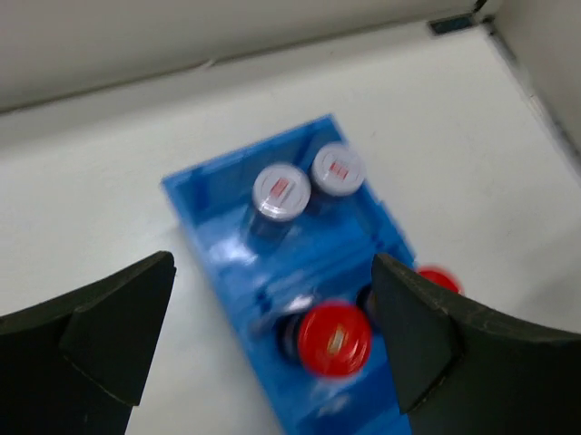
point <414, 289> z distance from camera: 0.101 meters.
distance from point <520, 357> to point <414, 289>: 0.046 meters.
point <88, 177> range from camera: 0.438 meters.
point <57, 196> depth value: 0.424 meters.
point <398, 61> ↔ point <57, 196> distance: 0.550 meters.
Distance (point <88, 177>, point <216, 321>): 0.238 meters.
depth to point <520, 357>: 0.054 meters.
